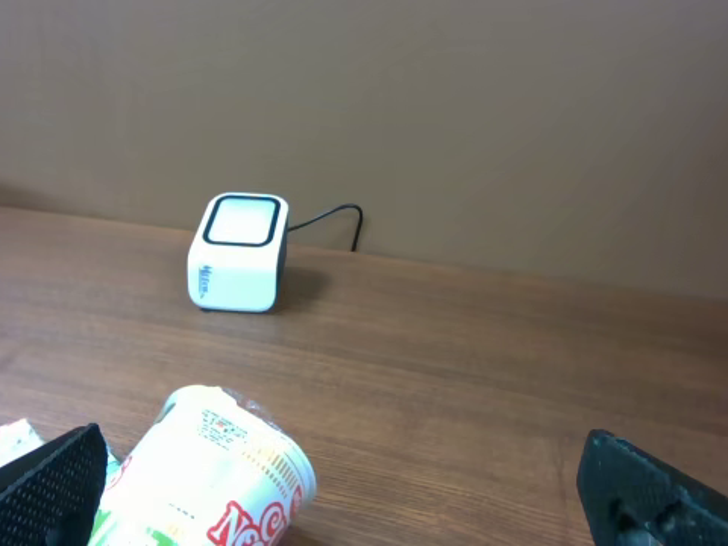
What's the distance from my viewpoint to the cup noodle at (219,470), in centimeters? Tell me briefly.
The cup noodle at (219,470) lies at roughly 21.8 centimetres from the camera.
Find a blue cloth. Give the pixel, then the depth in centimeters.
No blue cloth in view, so I can't say.
